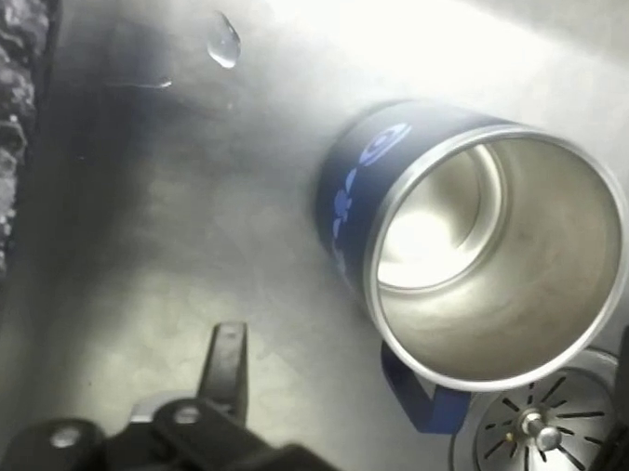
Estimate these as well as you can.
Input: Find the dark blue mug. Give the pixel, then the depth in meters.
Output: [356, 199], 0.232 m
